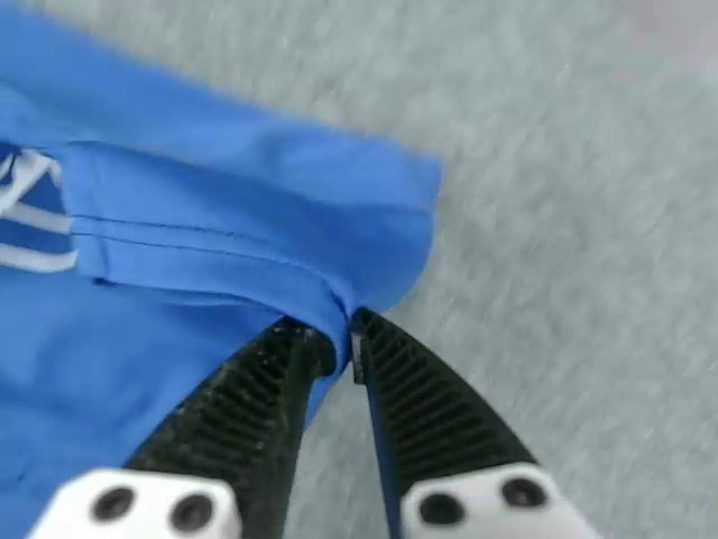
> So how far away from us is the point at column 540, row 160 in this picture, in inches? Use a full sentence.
The camera is separated from the point at column 540, row 160 by 12.7 inches.
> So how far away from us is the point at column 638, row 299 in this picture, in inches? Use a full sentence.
The camera is separated from the point at column 638, row 299 by 13.8 inches.
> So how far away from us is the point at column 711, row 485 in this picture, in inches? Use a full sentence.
The camera is separated from the point at column 711, row 485 by 14.9 inches.
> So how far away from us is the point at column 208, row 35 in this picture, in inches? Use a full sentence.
The camera is separated from the point at column 208, row 35 by 10.1 inches.
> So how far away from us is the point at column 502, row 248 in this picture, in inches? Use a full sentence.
The camera is separated from the point at column 502, row 248 by 12.4 inches.
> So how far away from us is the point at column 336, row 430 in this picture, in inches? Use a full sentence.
The camera is separated from the point at column 336, row 430 by 11.2 inches.
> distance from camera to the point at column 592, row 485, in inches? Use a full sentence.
The camera sees the point at column 592, row 485 at a depth of 13.5 inches.
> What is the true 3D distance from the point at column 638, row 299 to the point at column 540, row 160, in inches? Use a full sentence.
Measured in 3D, the distance from the point at column 638, row 299 to the point at column 540, row 160 is 4.8 inches.
